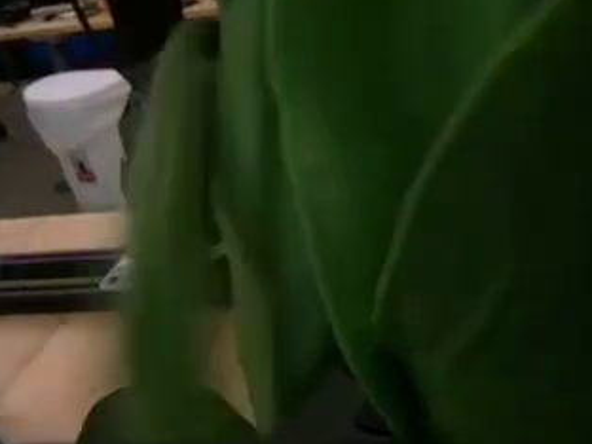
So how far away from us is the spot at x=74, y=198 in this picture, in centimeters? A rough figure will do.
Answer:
255 centimeters
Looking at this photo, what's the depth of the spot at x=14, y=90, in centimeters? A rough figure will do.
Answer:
440 centimeters
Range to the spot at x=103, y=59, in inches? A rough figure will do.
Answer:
118 inches
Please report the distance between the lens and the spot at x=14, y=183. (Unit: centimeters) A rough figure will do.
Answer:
308 centimeters
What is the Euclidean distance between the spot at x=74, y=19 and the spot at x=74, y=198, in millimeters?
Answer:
776 millimeters
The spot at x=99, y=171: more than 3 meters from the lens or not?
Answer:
no
